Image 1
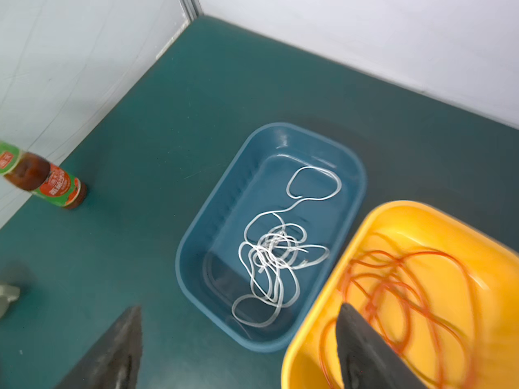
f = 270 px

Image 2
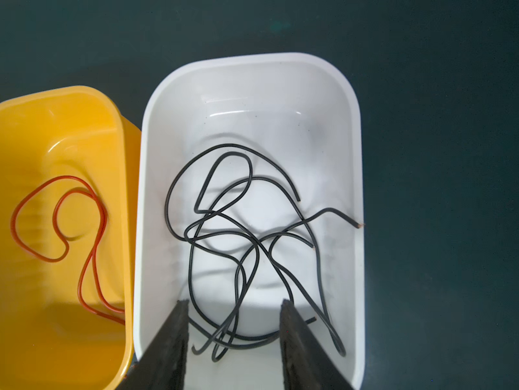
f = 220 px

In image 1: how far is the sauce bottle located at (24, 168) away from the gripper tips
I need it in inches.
16.7 in.
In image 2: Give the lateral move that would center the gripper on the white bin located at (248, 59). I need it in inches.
Right 0.6 in.
